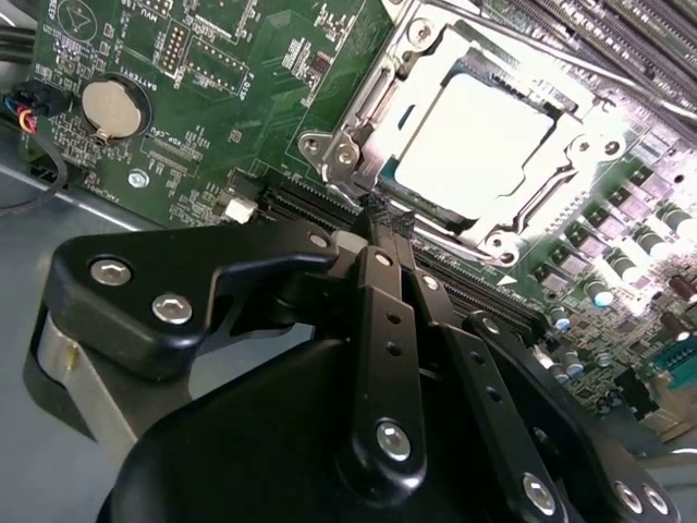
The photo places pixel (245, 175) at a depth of 15.3 centimeters.
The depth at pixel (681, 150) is 15.5 centimeters.
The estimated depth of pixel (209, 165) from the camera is 16.5 centimeters.
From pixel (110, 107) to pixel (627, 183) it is 19.0 centimeters.
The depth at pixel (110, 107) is 14.8 centimeters.
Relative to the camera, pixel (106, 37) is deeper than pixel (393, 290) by 3.4 centimeters.
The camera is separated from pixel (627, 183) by 16.2 centimeters.
